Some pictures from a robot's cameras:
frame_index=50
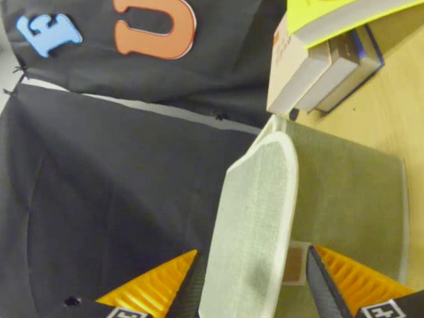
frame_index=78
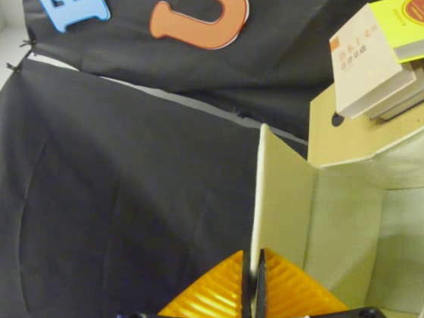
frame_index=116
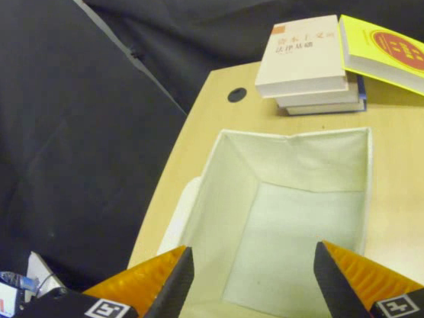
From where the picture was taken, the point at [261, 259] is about thirty-five centimetres away.
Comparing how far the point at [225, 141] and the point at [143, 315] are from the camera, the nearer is the point at [143, 315].
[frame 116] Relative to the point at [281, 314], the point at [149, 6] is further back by thirty-five centimetres.
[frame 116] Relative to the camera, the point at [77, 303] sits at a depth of seven centimetres.
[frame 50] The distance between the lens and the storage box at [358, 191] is eighteen centimetres.
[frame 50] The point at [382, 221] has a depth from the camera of eighteen centimetres.
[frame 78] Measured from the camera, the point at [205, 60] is eighty centimetres away.
